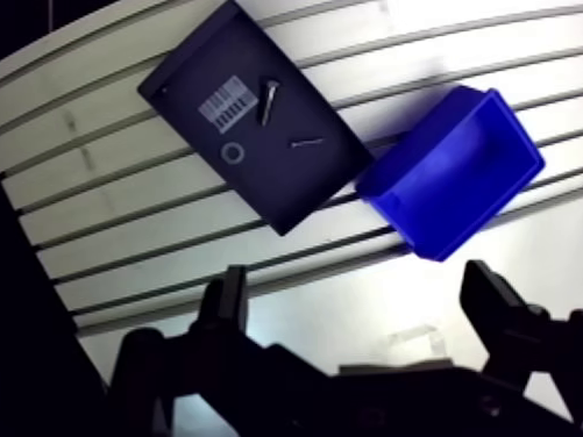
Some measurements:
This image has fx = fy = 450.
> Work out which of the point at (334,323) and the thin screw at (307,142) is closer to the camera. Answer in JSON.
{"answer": "thin screw at (307,142)"}
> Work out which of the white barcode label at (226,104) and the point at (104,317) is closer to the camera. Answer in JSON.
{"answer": "white barcode label at (226,104)"}
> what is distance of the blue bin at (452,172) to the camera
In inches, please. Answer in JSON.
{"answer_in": 18.6}
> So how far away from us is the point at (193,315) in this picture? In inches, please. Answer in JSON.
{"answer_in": 20.2}
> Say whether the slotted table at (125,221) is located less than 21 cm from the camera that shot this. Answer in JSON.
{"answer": false}
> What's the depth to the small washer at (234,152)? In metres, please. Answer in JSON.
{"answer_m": 0.446}
